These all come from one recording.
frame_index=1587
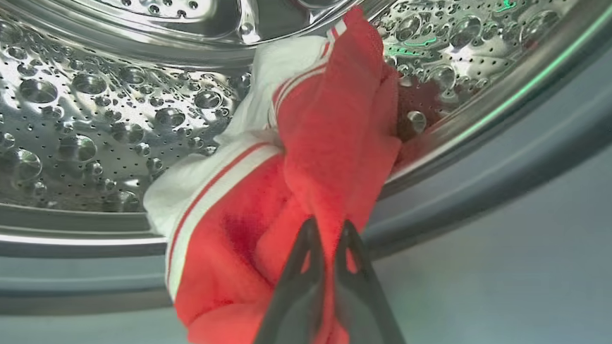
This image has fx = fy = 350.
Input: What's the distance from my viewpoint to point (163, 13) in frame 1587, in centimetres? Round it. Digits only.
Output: 34
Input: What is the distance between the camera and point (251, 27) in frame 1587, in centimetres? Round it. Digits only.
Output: 36
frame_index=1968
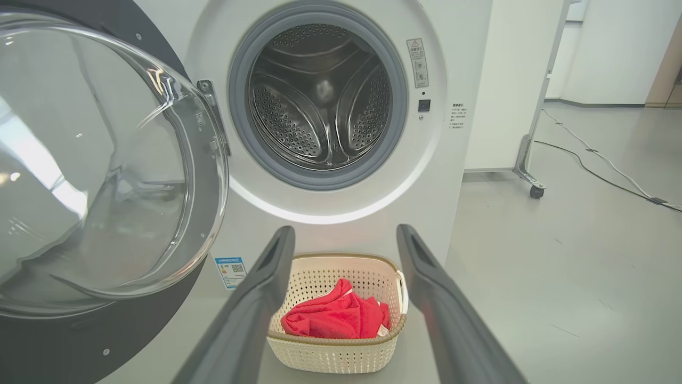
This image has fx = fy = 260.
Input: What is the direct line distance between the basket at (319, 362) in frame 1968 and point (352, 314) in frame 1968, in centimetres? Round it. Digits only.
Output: 10
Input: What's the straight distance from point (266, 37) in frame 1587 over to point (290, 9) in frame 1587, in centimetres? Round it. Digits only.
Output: 4
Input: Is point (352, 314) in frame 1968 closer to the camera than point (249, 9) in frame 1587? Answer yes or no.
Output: No
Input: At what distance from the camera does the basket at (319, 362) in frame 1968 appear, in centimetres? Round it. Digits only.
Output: 43
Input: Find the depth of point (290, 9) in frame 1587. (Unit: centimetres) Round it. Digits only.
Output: 34
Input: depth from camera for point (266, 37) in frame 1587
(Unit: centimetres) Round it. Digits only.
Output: 36
